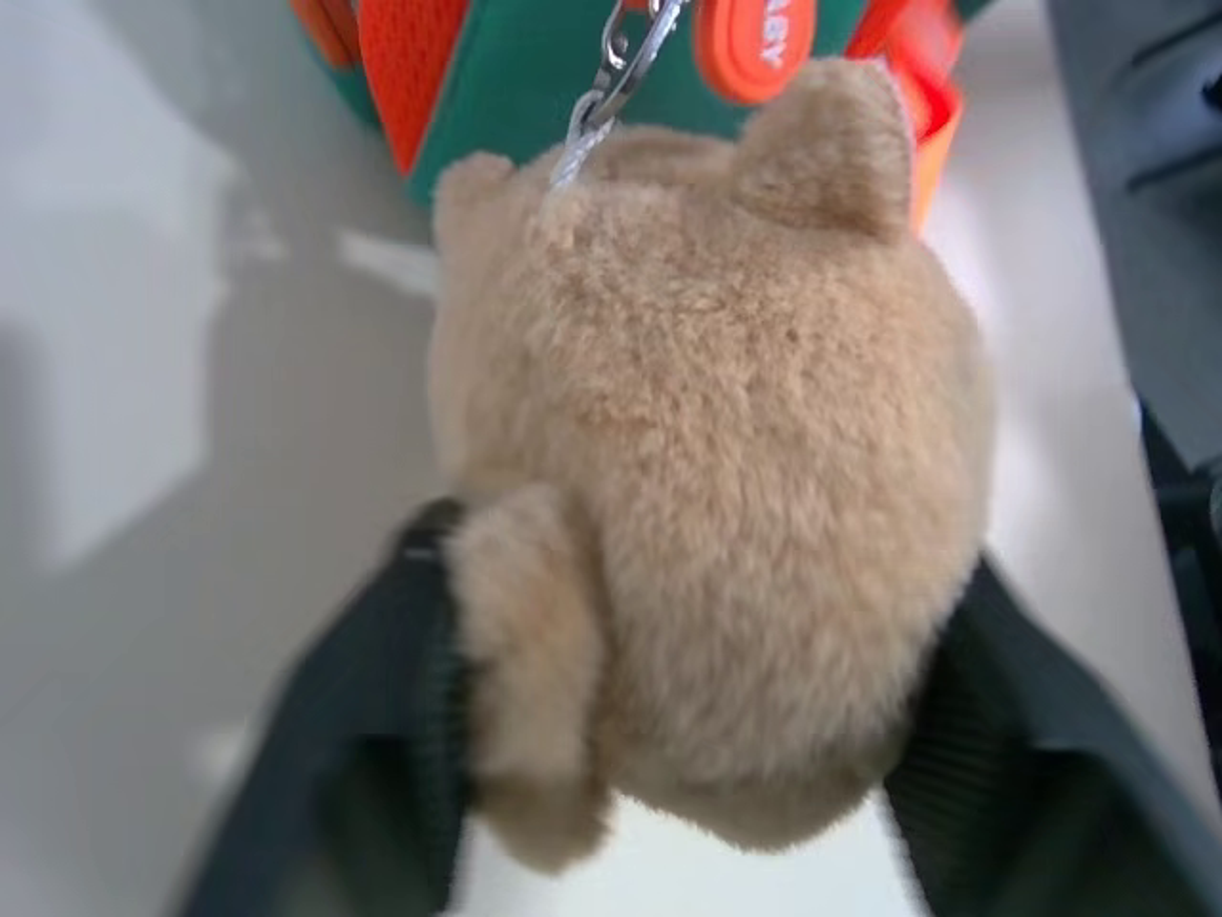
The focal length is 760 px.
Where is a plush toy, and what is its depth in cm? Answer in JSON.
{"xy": [709, 478], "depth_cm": 6.6}
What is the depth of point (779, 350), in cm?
7.1
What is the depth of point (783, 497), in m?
0.065
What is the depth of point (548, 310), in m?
0.078
